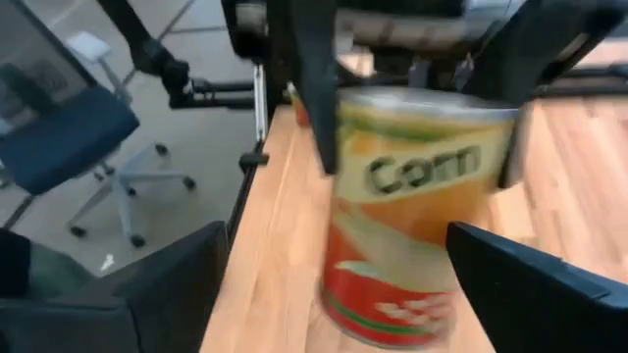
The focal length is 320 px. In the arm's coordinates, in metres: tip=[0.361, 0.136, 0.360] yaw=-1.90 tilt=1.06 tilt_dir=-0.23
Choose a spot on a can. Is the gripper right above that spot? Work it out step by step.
Can: pixel (424, 137)
Spot straight below the gripper: (344, 245)
Offset right in the image ~ 0.029 m
Offset up in the image ~ 0.016 m
Image right, in the arm's axes = (cos(yaw), sin(yaw)) = (cos(-1.90), sin(-1.90)) = (-0.323, -0.946)
Image up, in the arm's axes = (-sin(yaw), cos(yaw)) = (0.946, -0.323)
Move = offset right * image right + offset up * image up = 0.029 * (-0.323, -0.946) + 0.016 * (0.946, -0.323) = (0.006, -0.033) m
Target = tip + move = (0.361, 0.136) + (0.006, -0.033) = (0.367, 0.103) m
Distance to move = sqrt(0.006**2 + (-0.033)**2) = 0.034 m
Lined up (within 0.02 m)? 0.034 >= 0.02, so no
